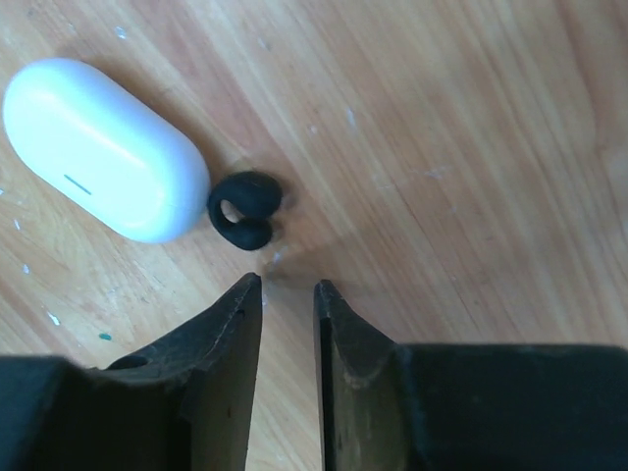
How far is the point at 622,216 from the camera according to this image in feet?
0.401

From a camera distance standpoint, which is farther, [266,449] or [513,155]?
[266,449]

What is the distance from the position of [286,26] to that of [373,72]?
0.027 m

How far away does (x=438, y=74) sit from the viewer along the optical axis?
115mm

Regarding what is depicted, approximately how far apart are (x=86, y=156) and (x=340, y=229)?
0.262ft

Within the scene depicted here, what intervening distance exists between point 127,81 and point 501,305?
14.2 centimetres

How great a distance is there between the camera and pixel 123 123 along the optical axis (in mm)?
114

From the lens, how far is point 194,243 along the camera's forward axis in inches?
6.05

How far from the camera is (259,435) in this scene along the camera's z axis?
194mm

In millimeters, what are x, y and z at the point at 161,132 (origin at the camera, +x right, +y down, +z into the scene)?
(-43, -29, 118)

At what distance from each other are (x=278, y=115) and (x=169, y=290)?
8.4 cm

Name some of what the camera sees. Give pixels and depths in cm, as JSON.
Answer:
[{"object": "white case", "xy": [102, 147], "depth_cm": 11.6}, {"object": "loose earbud", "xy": [245, 208], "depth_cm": 12.9}]

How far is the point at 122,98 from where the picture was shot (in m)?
0.117

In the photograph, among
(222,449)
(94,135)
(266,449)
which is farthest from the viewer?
(266,449)

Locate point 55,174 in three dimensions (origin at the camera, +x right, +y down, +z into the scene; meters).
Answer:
(-0.078, -0.018, 0.124)

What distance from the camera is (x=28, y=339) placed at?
0.194 m

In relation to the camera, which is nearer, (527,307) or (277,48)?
(277,48)

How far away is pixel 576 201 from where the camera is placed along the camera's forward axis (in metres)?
0.123
